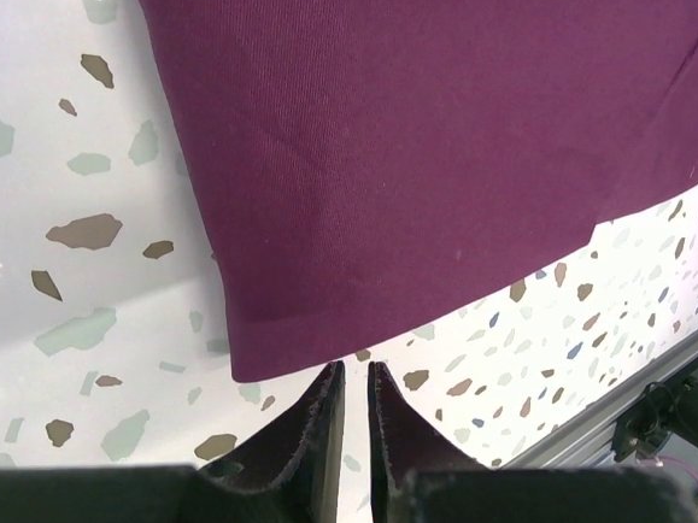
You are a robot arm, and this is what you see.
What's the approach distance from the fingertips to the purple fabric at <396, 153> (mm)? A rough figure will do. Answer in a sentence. Measured along the approach axis, the fingertips are short of the purple fabric at <396, 153> by 58 millimeters.
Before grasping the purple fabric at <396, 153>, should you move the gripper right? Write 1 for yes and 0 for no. 1
